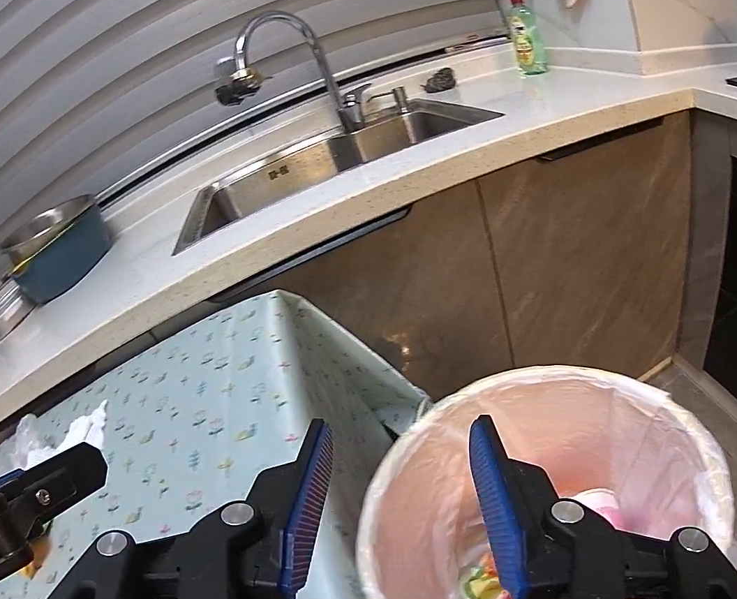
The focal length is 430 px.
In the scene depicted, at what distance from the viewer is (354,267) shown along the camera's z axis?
23.61 inches

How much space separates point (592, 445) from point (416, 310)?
0.373 meters

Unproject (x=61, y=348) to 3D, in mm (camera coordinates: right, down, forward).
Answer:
(-463, 64, 527)

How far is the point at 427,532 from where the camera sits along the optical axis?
12.91 inches

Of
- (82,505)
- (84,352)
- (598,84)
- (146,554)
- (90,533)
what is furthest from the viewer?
(598,84)

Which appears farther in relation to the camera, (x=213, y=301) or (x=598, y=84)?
(x=598, y=84)

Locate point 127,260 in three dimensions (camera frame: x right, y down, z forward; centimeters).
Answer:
(-45.9, -8.0, 73.1)

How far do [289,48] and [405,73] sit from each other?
11.92 inches

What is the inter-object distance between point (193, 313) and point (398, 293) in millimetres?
295

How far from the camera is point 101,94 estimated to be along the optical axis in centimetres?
85.6

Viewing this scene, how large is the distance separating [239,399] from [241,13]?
0.949m

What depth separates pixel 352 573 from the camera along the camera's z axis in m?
0.232

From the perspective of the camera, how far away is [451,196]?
585mm

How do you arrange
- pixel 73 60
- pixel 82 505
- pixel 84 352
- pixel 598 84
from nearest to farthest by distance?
pixel 82 505, pixel 84 352, pixel 598 84, pixel 73 60

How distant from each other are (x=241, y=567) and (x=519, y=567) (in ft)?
0.167

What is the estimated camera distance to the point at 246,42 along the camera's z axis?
677 mm

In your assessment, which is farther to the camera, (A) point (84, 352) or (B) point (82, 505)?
(A) point (84, 352)

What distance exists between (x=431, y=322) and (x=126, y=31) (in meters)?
1.004

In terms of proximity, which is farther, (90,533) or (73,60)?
(73,60)

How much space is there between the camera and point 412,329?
68.0cm

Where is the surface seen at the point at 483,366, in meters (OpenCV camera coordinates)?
(0.208, 0.122, 0.762)

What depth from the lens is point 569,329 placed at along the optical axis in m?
0.784

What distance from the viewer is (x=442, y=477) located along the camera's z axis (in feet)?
1.114
